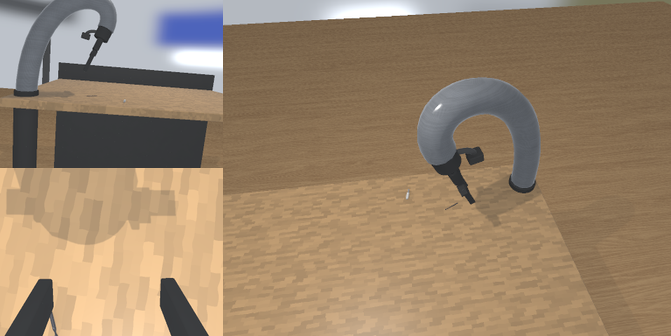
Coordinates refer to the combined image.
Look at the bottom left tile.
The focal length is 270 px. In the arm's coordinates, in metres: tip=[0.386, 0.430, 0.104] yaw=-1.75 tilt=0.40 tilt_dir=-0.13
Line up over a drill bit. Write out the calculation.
Drill bit: pixel (56, 335)
Spot straight below the gripper: (109, 285)
Error right in the picture ~ -0.046 m
Error up in the picture ~ -0.042 m
Picture right, in the arm's axes = (cos(yaw), sin(yaw)) = (cos(-1.75), sin(-1.75)) = (-0.178, -0.984)
Picture up, in the arm's axes = (-sin(yaw), cos(yaw)) = (0.984, -0.178)
Move = error right * picture right + error up * picture up = -0.046 * (-0.178, -0.984) + (-0.042) * (0.984, -0.178) = (-0.033, 0.053) m
Goal = tip + move = (0.386, 0.430) + (-0.033, 0.053) = (0.353, 0.483) m
Length of the move = sqrt((-0.033)**2 + 0.053**2) = 0.062 m
Lined up to begin with (within 0.02 m)? 0.062 >= 0.02, so no
